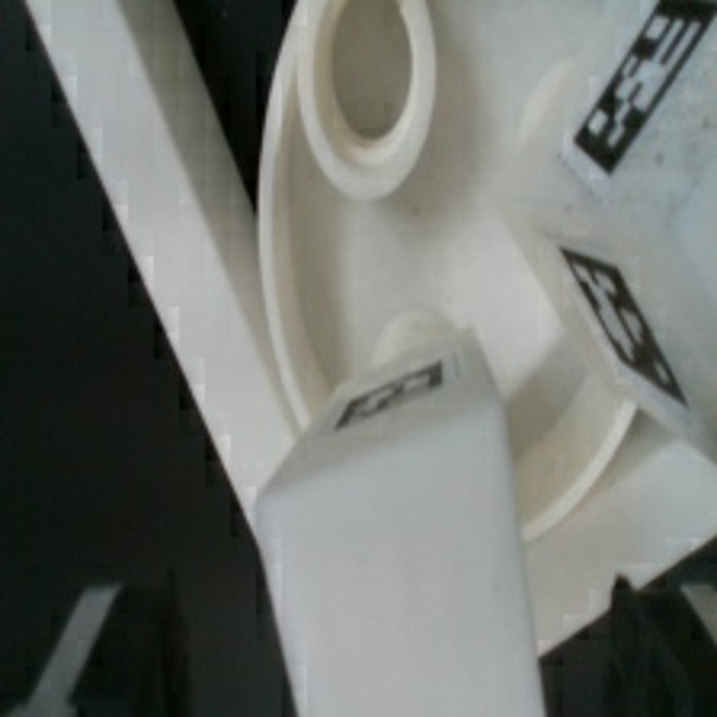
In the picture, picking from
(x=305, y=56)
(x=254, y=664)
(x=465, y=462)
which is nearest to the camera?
(x=465, y=462)

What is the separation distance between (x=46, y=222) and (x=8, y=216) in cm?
1.4

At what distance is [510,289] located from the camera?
15.0 centimetres

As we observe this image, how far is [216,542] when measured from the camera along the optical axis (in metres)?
0.189

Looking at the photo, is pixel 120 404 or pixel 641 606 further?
pixel 120 404

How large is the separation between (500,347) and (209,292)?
8.5 centimetres

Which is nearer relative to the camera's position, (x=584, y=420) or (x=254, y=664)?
(x=584, y=420)

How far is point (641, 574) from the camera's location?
0.140 meters

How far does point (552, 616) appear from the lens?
0.146 metres

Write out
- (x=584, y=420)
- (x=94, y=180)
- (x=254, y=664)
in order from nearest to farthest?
(x=584, y=420)
(x=94, y=180)
(x=254, y=664)

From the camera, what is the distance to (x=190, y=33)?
15.2cm

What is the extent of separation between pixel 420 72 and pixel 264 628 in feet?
0.434

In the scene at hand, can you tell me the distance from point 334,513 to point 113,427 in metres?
0.141

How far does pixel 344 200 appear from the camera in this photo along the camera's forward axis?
0.491ft

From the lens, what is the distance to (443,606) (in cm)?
7.2

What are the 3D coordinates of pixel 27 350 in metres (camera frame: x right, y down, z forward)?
(-0.119, 0.000, 0.180)

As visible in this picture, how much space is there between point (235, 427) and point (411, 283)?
5.7cm

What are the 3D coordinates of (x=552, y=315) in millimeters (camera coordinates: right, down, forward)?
(56, -6, 151)

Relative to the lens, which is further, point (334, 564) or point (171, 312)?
point (171, 312)

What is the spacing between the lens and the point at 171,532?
190 mm

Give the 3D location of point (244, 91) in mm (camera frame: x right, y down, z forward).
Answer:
(-36, -45, 154)

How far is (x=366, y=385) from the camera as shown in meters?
0.110
